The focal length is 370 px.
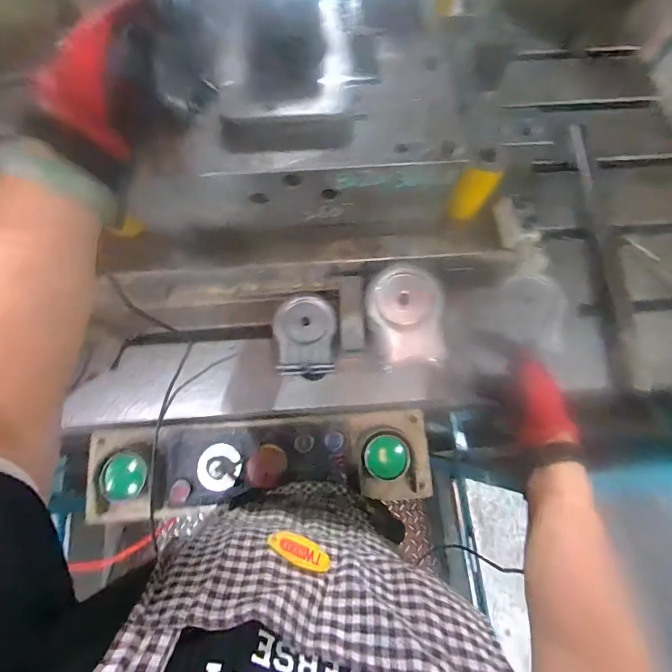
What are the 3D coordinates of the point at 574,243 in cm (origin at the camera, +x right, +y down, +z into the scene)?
(43.0, -16.8, 67.6)

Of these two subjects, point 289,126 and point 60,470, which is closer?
point 289,126

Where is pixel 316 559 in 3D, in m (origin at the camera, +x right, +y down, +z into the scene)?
(-0.014, 0.160, 0.276)

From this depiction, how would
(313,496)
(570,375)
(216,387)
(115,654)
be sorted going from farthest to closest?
(570,375), (216,387), (313,496), (115,654)

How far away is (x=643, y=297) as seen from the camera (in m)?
0.666

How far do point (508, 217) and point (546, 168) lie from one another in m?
0.266

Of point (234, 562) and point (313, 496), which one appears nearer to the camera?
point (234, 562)

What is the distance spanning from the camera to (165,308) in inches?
22.32

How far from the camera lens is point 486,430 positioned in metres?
0.953

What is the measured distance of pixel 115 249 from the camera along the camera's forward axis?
46.9 centimetres

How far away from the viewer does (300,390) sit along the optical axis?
0.593m

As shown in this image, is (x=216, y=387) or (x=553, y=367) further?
(x=553, y=367)

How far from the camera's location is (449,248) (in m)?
0.519

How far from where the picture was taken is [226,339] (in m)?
0.599

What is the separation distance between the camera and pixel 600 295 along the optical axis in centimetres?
62.8

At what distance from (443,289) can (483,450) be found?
0.579 metres

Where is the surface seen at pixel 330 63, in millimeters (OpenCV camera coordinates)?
(-7, -323, 425)

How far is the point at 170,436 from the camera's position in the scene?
2.023ft

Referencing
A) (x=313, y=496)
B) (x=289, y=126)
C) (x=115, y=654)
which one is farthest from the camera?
(x=313, y=496)

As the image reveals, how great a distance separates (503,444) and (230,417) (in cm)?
67.9

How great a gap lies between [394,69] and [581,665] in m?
0.593

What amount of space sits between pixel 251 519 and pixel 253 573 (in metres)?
0.123

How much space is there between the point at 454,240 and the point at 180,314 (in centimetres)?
42.7
